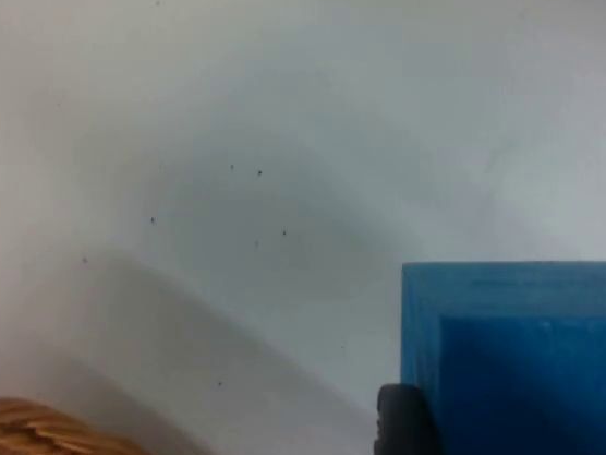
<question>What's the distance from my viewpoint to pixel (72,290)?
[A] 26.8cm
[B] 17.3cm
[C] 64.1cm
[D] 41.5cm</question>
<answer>A</answer>
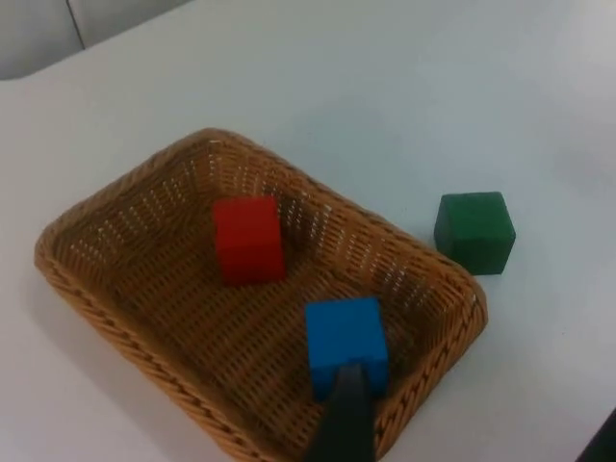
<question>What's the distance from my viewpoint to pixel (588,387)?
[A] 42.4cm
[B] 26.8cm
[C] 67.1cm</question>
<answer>A</answer>
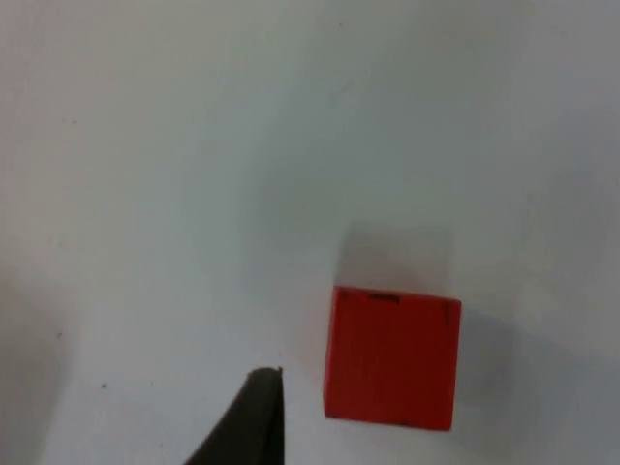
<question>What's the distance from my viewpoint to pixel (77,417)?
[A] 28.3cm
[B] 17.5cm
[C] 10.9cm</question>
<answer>A</answer>
